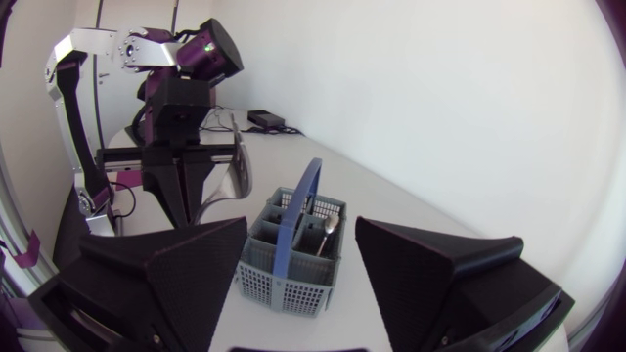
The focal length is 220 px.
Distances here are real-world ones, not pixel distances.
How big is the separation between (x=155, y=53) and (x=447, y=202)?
862 mm

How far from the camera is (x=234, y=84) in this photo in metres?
1.795

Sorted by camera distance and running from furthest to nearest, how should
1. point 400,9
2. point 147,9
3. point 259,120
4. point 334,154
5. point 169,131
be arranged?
point 147,9 > point 259,120 > point 334,154 > point 400,9 > point 169,131

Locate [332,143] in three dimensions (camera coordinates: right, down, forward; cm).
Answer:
(13.2, -10.2, 104.6)

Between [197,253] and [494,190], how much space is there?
2.591ft

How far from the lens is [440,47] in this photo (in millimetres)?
563

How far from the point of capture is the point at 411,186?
0.767m

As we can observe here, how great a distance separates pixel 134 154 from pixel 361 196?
0.664m

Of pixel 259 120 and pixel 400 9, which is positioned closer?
pixel 400 9

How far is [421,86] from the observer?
2.173ft

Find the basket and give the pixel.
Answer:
[291, 256]

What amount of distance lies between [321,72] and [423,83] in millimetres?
508

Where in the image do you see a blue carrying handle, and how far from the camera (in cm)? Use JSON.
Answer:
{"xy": [298, 209], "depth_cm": 26.3}

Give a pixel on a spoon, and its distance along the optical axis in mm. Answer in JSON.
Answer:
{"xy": [330, 227], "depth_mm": 402}

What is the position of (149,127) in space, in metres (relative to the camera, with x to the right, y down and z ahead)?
(-0.150, -0.036, 0.176)

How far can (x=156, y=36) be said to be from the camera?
0.621 feet

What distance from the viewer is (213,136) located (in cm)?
102.7

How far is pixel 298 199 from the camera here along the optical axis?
0.911ft

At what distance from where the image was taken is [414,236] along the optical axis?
0.218 ft

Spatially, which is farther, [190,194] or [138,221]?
[138,221]
